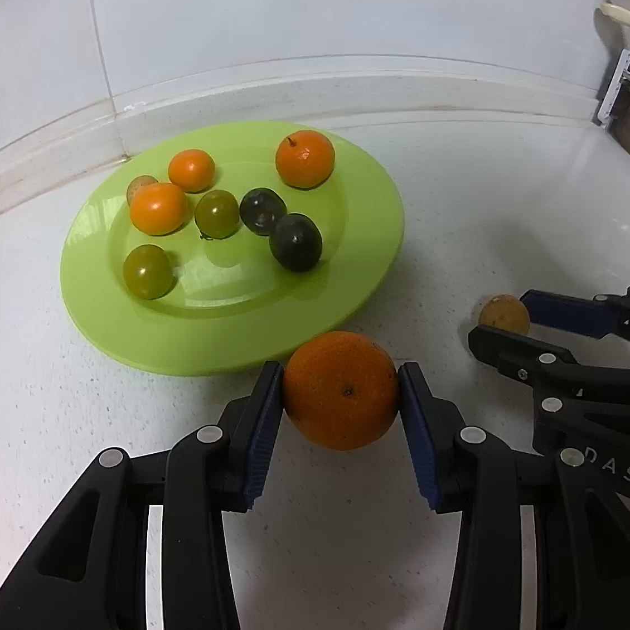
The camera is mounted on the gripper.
the large orange at pixel (340,389) - width	3.7 cm
the small brownish fruit or the white countertop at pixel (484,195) nearer camera	the small brownish fruit
camera range to the stemmed orange at pixel (304,159)	20.6 cm
the small brownish fruit at pixel (141,184) to the green plate at pixel (373,218) straight line	15.3 cm
